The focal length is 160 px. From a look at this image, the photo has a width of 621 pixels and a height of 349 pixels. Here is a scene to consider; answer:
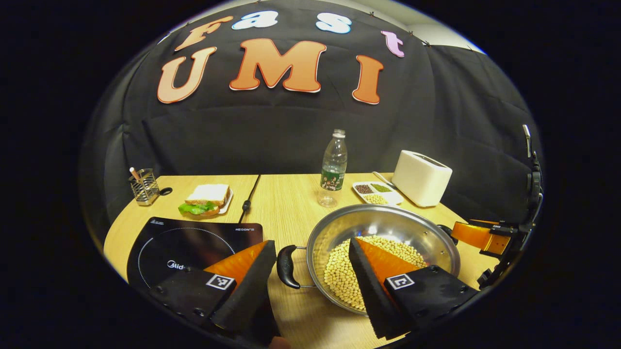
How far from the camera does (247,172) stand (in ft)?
2.007

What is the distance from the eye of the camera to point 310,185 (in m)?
0.522

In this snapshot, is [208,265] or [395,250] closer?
[208,265]

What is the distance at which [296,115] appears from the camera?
552 mm

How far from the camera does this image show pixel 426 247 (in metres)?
0.217

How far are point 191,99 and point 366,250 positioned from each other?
2.422 feet

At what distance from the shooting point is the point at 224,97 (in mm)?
446

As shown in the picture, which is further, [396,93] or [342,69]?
[396,93]

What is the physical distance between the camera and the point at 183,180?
445 mm

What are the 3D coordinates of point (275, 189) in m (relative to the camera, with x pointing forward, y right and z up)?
(0.471, -0.107, -0.040)

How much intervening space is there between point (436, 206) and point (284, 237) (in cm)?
54.2

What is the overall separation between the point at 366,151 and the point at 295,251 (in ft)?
2.027

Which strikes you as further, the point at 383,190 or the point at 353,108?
the point at 353,108

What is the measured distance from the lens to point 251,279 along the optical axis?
0.252 ft

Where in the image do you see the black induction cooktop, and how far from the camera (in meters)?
[188, 242], 0.171 meters

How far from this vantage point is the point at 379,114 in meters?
0.630

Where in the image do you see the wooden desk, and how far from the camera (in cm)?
[286, 203], 40.4 cm

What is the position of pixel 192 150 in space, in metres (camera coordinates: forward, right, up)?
(0.508, -0.498, 0.129)

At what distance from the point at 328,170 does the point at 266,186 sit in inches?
8.57
